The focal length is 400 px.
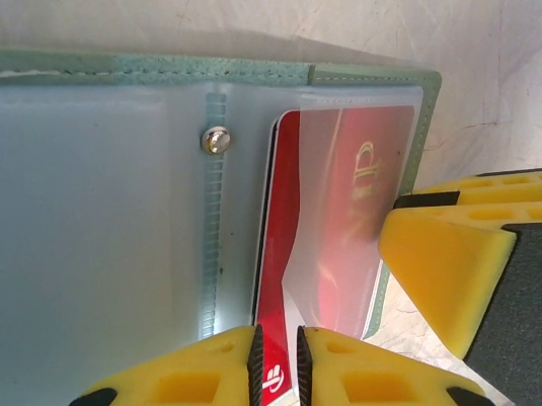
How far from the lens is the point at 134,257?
9.0 centimetres

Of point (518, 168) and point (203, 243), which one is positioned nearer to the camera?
point (203, 243)

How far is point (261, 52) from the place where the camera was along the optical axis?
0.088 metres

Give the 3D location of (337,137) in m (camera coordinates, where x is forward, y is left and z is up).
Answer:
(0.102, -0.017, 0.017)

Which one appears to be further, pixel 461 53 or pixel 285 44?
pixel 461 53

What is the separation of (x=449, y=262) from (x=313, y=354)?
0.047 meters

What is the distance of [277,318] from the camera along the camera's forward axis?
0.373 feet

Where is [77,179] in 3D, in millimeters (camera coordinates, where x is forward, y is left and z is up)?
(76, 37, 4)

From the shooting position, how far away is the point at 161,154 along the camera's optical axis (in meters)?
0.081

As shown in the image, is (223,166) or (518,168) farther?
(518,168)

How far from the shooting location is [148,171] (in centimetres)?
8.1

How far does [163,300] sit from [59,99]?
0.052 meters

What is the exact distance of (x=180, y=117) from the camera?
0.261 ft

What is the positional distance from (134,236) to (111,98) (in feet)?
0.100

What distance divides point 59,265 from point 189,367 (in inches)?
1.37

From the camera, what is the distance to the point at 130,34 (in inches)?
2.83

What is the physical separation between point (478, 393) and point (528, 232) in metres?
0.041

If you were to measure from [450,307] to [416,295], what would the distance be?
0.037ft

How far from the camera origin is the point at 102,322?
0.304ft

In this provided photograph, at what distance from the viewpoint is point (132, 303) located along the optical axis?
95 millimetres

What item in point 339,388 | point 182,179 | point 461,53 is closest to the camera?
point 339,388

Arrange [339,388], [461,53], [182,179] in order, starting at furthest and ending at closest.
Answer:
1. [461,53]
2. [182,179]
3. [339,388]

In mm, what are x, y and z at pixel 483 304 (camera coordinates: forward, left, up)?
(93, -51, -24)
